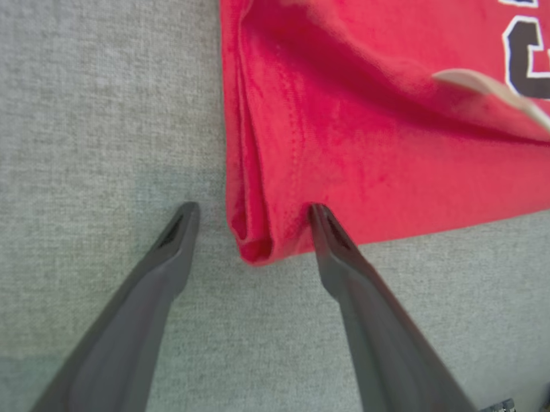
For this image, is the camera closer to pixel (395, 383) or not, when compared with pixel (323, 18)?
=> yes
Tell me how far into the scene pixel (85, 95) sits, measured from the camera.
=> about 76mm
Can you measure pixel (395, 383) to pixel (509, 303)?
=> about 148mm
Is the separation between pixel (220, 384) and the camera under 200mm?
=> yes
Can you tell if pixel (509, 303) is closer to the camera than pixel (474, 135)?
=> no
Work out how far pixel (220, 384) is from pixel (85, 95).
=> about 111mm
What's the straight distance from pixel (196, 129) over to pixel (474, 135)?
=> about 122mm
Along the viewing direction, how far away is pixel (196, 129)?
=> about 89mm
